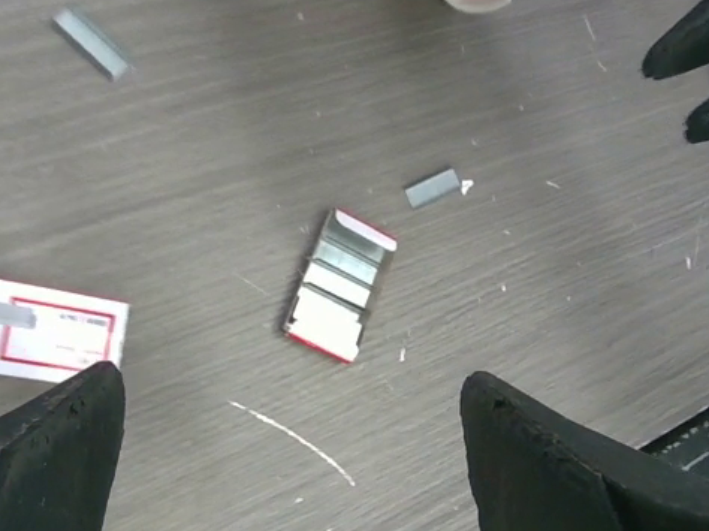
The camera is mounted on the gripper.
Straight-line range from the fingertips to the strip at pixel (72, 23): 227 mm.
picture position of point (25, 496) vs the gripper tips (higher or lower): Lower.
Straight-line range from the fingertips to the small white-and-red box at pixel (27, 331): 162 mm.
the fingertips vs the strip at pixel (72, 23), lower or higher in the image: Lower.
